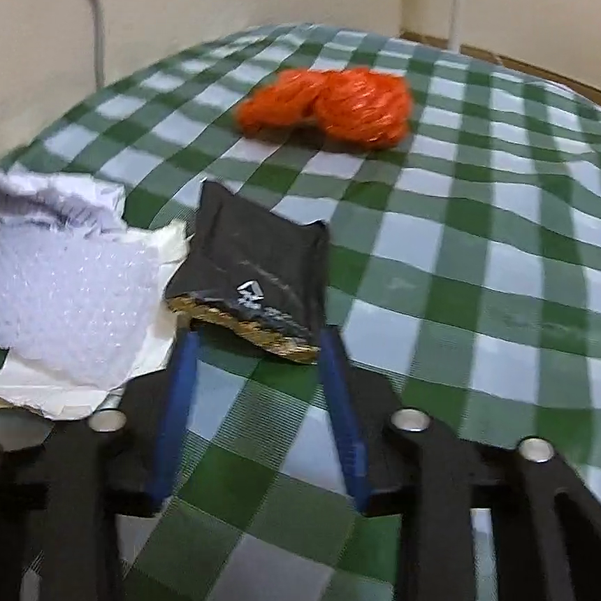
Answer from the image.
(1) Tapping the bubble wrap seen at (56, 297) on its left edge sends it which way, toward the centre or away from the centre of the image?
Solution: Toward the centre.
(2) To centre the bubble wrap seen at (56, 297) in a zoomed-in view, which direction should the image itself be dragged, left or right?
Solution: Right.
